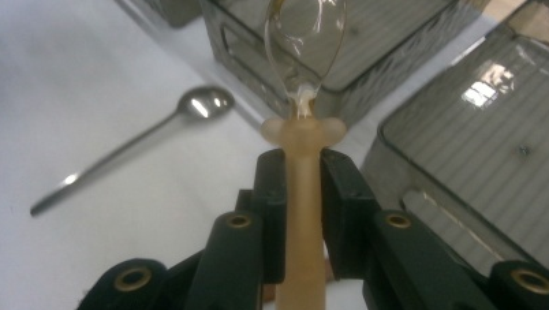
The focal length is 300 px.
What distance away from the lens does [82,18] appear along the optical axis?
32.4 centimetres

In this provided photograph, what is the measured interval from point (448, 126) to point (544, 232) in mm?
101

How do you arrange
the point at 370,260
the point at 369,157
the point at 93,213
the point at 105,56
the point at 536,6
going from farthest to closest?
1. the point at 105,56
2. the point at 536,6
3. the point at 93,213
4. the point at 369,157
5. the point at 370,260

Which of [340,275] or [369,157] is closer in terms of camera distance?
[340,275]

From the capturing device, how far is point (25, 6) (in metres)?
0.333

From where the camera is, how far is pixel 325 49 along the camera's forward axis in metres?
0.093

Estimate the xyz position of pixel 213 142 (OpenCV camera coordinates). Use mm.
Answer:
(-51, -10, 251)

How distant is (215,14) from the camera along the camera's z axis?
0.227 m

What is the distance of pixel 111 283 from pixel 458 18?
1.015 feet

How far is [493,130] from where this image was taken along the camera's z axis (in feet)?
0.823

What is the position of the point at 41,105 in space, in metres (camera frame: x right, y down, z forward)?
(-0.214, -0.045, 0.270)

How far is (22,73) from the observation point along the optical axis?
0.947 ft

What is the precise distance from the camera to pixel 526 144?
0.245 m

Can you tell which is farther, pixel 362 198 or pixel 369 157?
pixel 369 157

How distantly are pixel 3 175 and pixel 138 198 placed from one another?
0.383 ft

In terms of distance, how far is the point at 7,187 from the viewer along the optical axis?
0.234 metres

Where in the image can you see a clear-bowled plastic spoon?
(302, 135)
